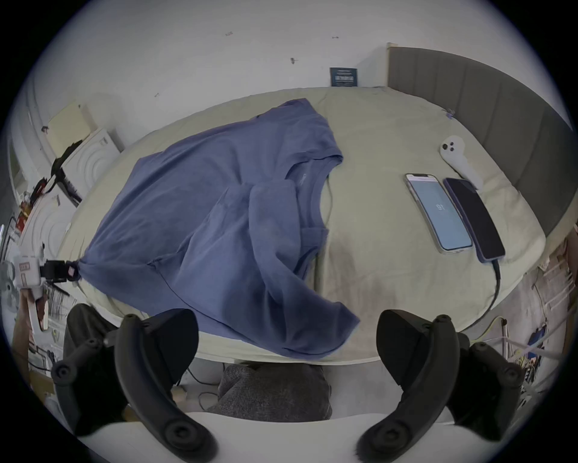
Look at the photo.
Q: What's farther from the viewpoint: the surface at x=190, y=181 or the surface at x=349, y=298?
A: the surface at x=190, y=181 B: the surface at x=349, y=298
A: A
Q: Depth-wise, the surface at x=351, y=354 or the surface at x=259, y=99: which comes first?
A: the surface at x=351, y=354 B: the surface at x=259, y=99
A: A
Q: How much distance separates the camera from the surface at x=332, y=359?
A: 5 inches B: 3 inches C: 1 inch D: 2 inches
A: A
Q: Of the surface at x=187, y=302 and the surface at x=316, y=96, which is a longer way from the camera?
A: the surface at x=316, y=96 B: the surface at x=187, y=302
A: A
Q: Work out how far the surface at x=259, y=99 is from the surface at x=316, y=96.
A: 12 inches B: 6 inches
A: A
